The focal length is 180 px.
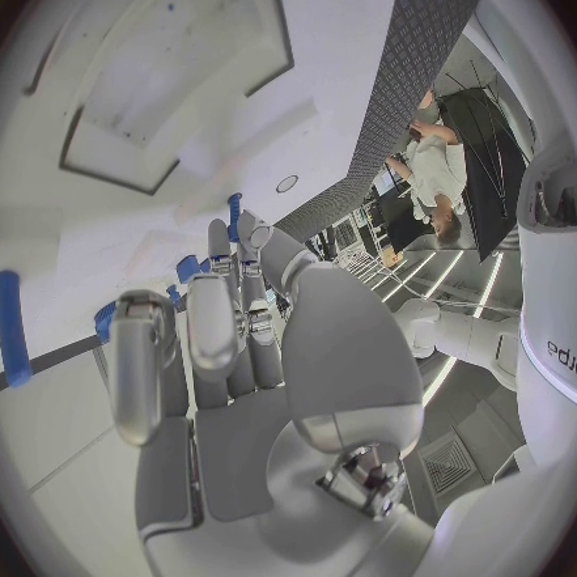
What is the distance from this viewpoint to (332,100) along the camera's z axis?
82 millimetres

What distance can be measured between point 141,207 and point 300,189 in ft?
0.505

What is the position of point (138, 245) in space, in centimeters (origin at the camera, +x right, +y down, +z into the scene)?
(-10.8, -2.4, 9.7)

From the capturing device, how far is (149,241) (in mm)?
103

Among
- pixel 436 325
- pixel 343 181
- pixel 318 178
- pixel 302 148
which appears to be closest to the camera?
pixel 302 148

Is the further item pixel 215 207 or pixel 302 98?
pixel 215 207

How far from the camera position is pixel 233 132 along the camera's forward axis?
2.73 inches

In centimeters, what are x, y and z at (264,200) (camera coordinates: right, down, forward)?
(-2.2, -6.7, 15.7)

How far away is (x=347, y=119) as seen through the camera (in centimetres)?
10.7

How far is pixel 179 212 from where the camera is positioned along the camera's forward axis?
100 millimetres

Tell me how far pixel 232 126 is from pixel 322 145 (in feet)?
0.290

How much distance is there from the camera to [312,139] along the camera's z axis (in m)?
0.110

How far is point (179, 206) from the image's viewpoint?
0.095m

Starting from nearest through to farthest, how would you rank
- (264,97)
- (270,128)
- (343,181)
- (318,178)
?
(264,97) → (270,128) → (318,178) → (343,181)

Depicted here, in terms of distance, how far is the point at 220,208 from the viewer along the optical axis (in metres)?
0.125

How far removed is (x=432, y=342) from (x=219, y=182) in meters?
0.495

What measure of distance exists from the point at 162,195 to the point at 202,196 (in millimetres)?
28

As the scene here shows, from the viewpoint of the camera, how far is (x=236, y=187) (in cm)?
11.3

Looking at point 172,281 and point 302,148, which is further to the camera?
point 172,281

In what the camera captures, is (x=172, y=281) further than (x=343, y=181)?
No

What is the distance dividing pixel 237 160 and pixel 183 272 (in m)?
0.114

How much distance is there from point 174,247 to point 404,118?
0.273 metres

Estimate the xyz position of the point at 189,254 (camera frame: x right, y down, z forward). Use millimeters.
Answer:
(-100, -27, 159)
